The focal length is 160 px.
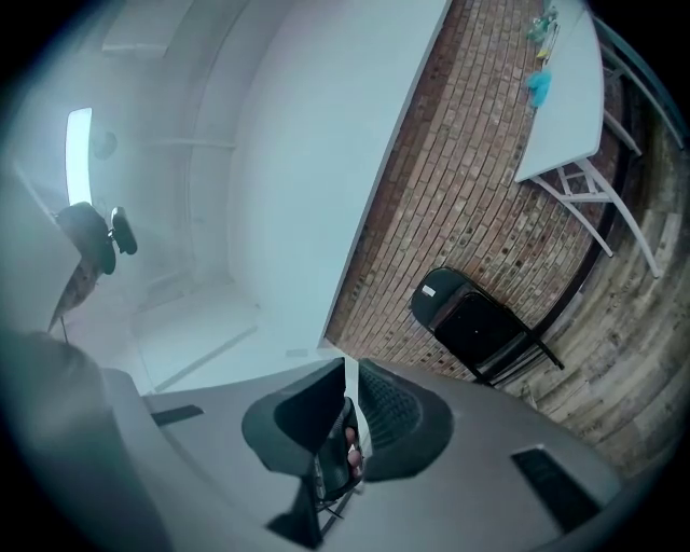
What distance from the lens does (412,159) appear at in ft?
2.440

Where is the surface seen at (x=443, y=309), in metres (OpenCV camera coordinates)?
(0.563, 0.184, 0.875)

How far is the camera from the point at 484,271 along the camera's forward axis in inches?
29.60

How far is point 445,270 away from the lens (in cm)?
80.0

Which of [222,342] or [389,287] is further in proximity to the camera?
[222,342]

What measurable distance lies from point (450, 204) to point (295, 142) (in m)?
1.058

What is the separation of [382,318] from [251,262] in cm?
145.1

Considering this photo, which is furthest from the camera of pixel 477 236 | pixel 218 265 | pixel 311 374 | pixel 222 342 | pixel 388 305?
pixel 218 265

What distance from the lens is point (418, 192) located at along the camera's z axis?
0.798 m

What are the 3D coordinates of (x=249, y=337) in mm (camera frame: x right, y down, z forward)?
(-1024, 609, 1463)

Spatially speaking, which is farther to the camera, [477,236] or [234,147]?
[234,147]

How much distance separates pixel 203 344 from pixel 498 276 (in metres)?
2.401

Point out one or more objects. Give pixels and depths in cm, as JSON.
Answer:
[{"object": "chair", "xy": [474, 323], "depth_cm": 74.4}]

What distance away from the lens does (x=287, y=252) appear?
126.1 centimetres

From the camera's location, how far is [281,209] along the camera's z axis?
113.8 cm

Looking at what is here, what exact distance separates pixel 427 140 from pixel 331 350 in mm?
1838

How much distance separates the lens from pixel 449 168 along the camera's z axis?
2.211 ft

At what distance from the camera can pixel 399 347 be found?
121.5 cm
